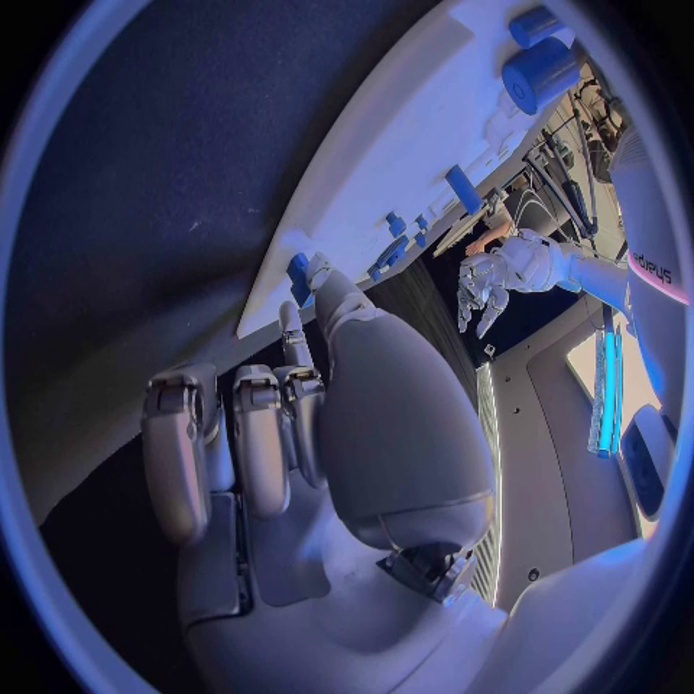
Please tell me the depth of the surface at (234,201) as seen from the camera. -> 0.065m.
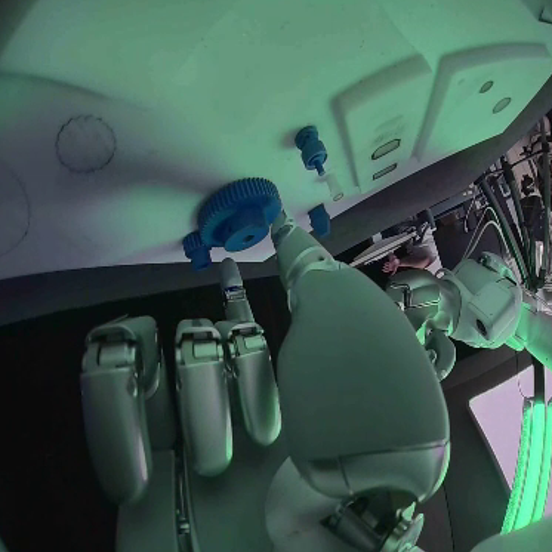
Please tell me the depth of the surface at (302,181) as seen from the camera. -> 0.148m.
